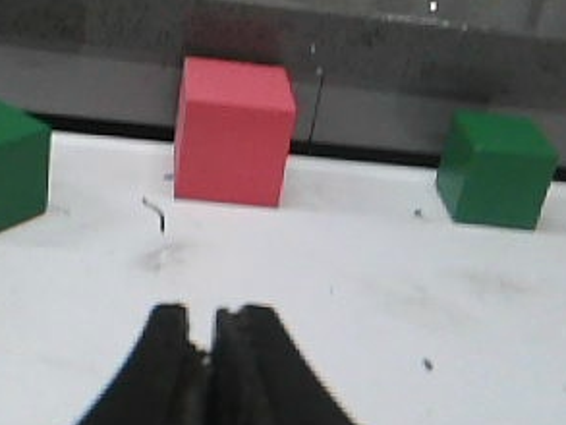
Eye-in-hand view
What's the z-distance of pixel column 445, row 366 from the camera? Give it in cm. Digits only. 43.3
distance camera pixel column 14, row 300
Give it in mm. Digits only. 420
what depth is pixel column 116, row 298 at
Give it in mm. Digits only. 433
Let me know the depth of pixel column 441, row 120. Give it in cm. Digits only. 59.5
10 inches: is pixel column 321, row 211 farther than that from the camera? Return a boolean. true
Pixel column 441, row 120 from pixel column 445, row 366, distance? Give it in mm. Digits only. 206
